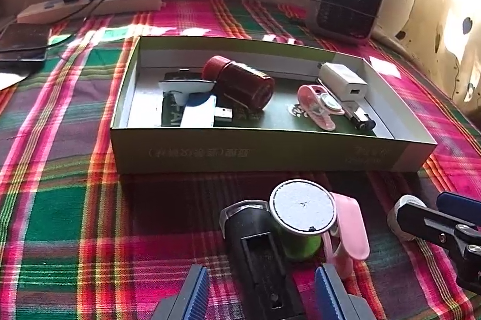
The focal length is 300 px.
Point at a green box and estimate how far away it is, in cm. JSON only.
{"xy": [275, 139], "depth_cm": 17.3}
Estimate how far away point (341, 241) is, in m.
0.146
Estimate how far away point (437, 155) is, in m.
0.270
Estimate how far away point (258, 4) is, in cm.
50.2
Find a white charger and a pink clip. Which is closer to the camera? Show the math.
White charger: at (347, 86), depth ≈ 25.0 cm
Pink clip: at (355, 245), depth ≈ 14.7 cm
Compare the depths: 14.7 < 25.0
Closer: pink clip
